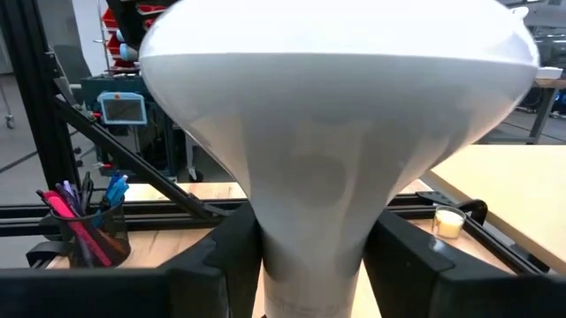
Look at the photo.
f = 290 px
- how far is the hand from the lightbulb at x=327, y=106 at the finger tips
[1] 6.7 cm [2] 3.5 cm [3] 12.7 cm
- 1
